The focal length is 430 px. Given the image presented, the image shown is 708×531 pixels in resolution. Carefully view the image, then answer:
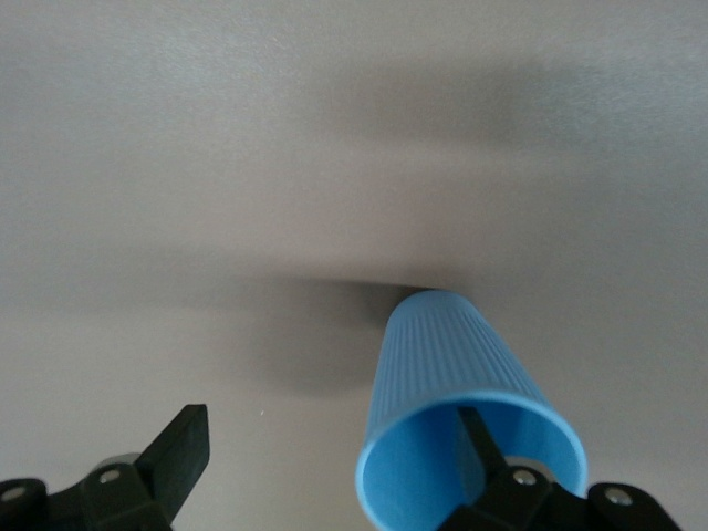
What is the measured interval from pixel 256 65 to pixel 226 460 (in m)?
0.248

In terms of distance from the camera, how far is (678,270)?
0.232 m

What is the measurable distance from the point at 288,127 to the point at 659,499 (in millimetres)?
350

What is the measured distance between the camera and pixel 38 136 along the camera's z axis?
20.9 cm

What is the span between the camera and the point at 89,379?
0.267 meters

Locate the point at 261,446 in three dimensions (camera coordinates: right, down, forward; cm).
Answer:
(-6.4, 11.8, 28.6)

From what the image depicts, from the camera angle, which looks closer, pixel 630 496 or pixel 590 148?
pixel 630 496

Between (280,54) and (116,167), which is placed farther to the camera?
(116,167)

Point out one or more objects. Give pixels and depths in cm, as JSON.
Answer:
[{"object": "cup", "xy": [455, 365], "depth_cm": 15.2}]

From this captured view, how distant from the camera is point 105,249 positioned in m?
0.232

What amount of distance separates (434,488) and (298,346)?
0.109m

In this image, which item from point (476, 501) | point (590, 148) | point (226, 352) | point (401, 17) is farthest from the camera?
point (226, 352)

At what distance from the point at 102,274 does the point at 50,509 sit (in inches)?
6.48

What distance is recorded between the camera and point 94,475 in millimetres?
105

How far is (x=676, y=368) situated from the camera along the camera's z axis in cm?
25.7

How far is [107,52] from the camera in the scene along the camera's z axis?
0.194 m

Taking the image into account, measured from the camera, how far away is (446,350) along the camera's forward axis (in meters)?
0.164

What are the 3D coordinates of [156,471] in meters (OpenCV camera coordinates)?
(-0.054, 0.054, 0.115)
